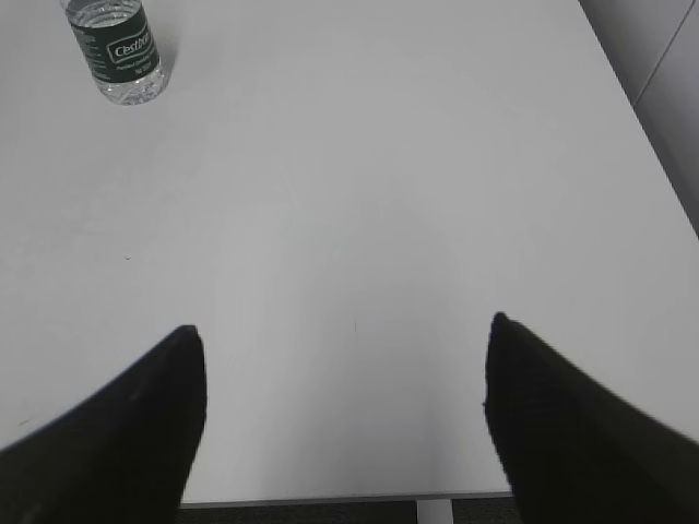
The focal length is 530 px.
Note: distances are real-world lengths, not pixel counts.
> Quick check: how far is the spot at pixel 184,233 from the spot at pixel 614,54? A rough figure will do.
About 51 cm, straight-line.
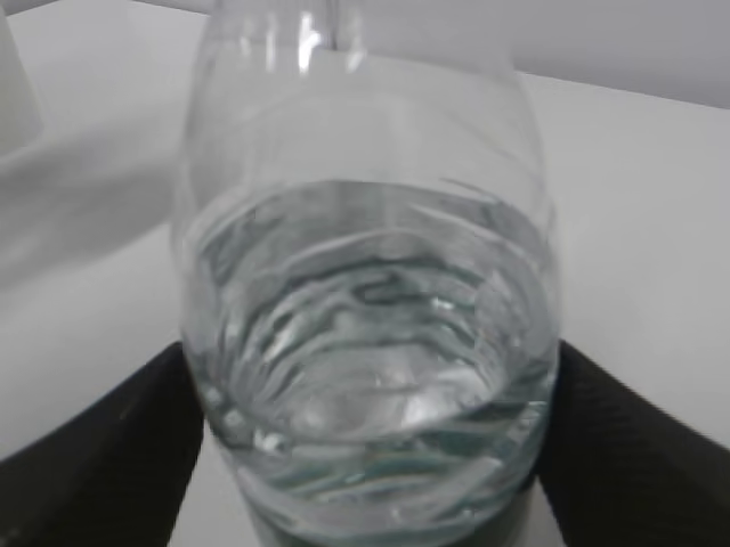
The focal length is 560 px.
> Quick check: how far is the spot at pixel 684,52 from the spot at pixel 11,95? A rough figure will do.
About 40 cm, straight-line.
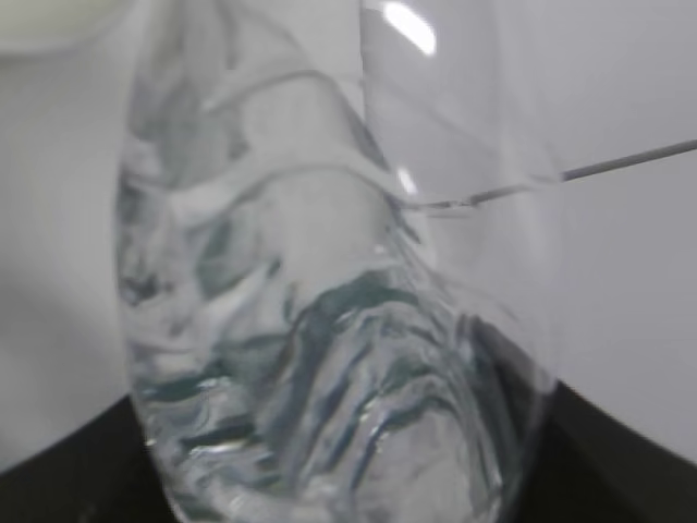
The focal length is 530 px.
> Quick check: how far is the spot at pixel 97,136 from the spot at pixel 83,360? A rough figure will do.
About 10 cm, straight-line.
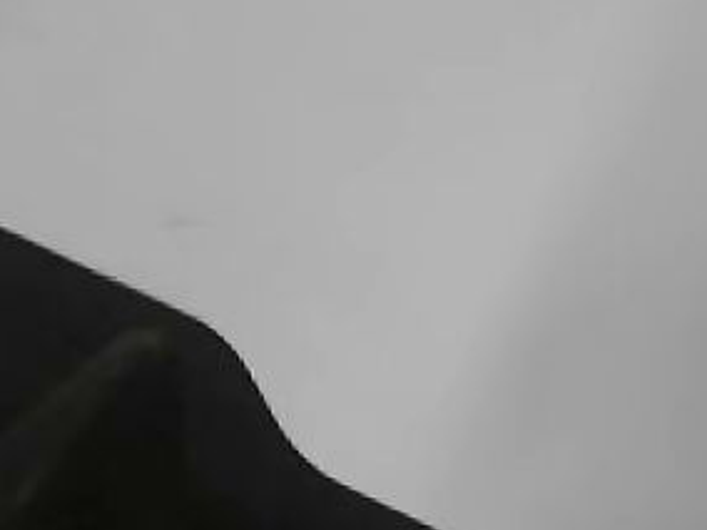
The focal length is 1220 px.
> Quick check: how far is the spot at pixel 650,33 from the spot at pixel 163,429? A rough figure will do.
About 31 cm, straight-line.
